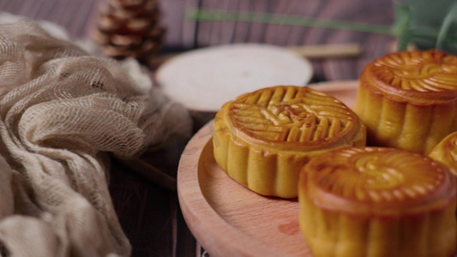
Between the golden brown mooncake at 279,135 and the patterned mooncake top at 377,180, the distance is 5 centimeters.
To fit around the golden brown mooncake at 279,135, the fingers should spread 6 centimeters.
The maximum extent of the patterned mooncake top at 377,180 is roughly 5 centimeters.
